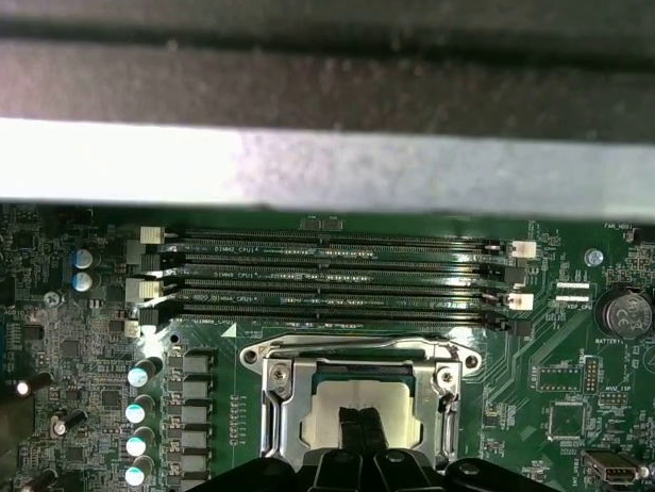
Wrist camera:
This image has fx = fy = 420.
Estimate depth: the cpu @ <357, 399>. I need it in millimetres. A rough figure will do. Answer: 170 mm
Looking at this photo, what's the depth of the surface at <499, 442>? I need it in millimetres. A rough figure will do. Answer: 181 mm
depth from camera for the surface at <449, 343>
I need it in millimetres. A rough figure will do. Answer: 177 mm
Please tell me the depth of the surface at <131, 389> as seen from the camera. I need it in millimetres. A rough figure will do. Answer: 175 mm
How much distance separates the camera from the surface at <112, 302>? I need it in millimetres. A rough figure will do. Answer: 174 mm
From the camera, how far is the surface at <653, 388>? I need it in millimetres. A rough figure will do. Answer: 184 mm
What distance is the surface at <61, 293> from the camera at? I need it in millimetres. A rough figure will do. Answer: 172 mm
